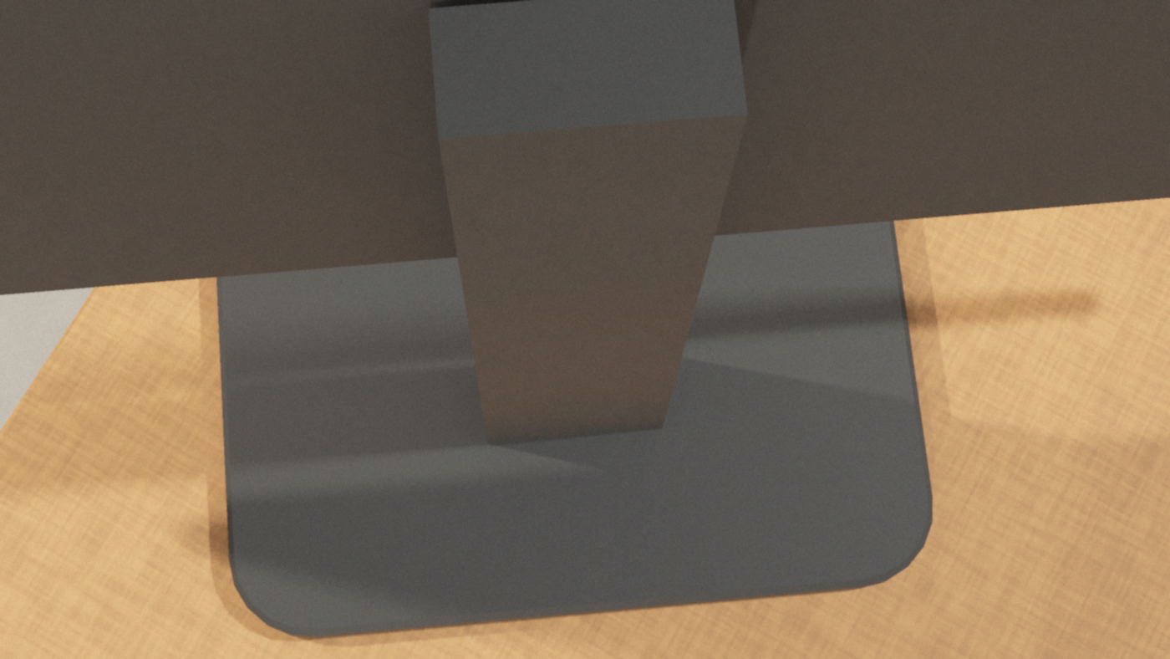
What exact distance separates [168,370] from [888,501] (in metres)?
0.23

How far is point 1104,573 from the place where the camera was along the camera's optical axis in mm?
600

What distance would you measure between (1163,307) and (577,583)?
0.699 ft

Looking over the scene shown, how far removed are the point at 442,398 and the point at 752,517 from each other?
104 millimetres

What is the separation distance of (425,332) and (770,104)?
0.731 feet

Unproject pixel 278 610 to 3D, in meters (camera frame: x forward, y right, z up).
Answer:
(0.582, -0.094, -0.086)

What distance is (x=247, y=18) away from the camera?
1.125 ft

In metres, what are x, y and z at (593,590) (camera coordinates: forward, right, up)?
(0.585, 0.003, -0.080)

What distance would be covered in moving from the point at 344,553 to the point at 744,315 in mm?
147

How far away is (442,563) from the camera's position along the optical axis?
1.925 ft

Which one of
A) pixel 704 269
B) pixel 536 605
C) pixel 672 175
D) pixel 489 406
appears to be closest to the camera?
pixel 672 175

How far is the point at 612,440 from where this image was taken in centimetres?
59.8

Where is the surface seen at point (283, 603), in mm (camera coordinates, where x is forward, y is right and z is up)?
(583, -92, -84)

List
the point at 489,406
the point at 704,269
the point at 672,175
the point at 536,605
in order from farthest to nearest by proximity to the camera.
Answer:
the point at 536,605 → the point at 489,406 → the point at 704,269 → the point at 672,175

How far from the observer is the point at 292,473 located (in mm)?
593

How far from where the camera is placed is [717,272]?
2.009 feet

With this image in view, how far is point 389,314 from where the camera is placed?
607 mm

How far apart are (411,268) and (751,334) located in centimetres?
11.1

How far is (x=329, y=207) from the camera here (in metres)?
0.45

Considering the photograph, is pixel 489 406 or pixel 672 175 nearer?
pixel 672 175

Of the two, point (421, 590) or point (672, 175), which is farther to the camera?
point (421, 590)

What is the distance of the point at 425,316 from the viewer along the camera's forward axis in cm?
60.7
